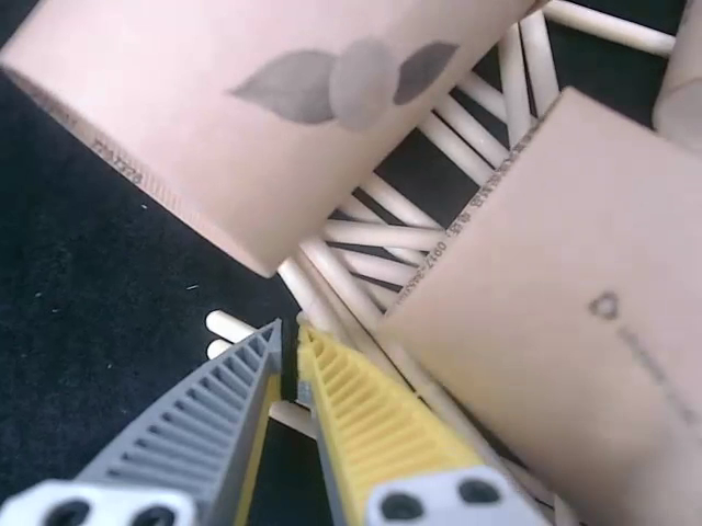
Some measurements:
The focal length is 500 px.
Estimate depth: point [135, 502]. In centimeters, please. Digits only. 6.9
Less than 15 centimeters from the camera: is that where point [190, 413] is? Return a boolean. True
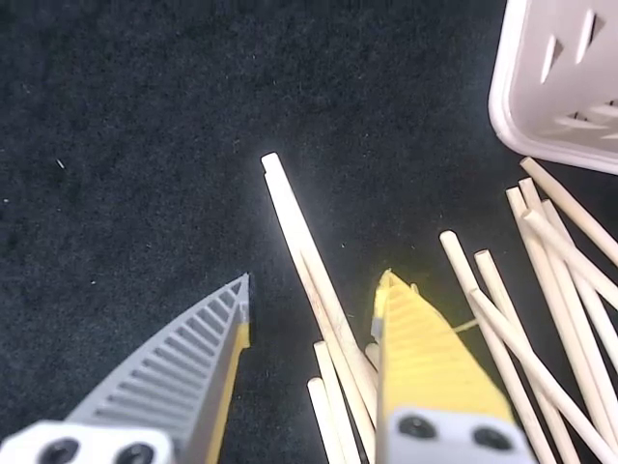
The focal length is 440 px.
Estimate depth: point [423, 193]. In centimeters, please. Digits only. 16.4
Less than 10 centimeters from the camera: is that where point [580, 366] is? Return a boolean. False
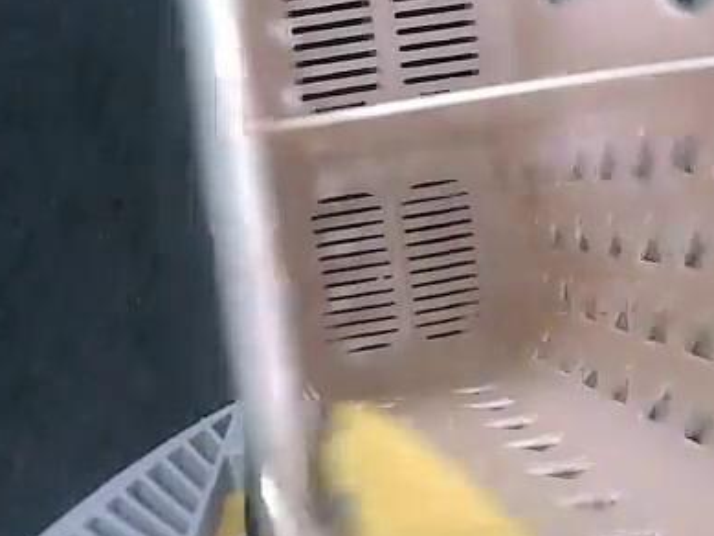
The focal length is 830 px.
Estimate depth: point [87, 6]. In centimeters, please. Digits only. 23.6
Less than 40 centimeters from the camera: is that where point [46, 301] is? Return a boolean. True
